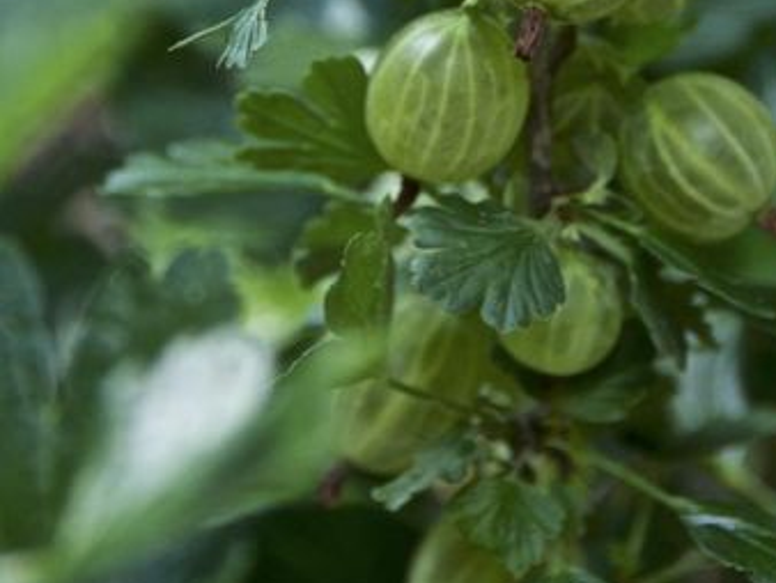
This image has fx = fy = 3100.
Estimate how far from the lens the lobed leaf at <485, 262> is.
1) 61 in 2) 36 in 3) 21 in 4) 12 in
4) 12 in
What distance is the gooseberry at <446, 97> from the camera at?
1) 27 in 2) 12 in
2) 12 in
